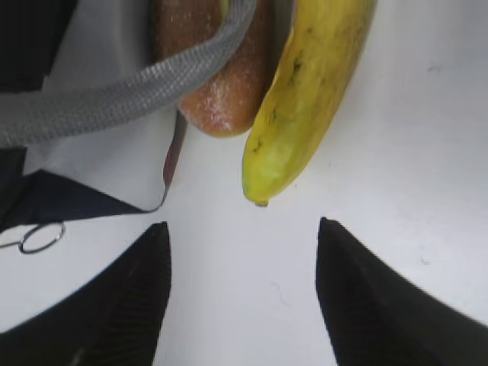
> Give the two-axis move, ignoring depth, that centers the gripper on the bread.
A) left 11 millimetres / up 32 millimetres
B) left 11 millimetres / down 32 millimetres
A
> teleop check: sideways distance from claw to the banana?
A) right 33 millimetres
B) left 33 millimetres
A
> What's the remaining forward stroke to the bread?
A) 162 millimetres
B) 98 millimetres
B
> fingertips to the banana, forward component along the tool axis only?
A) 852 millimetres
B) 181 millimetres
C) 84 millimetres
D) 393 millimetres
C
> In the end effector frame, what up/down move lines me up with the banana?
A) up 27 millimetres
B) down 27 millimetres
A
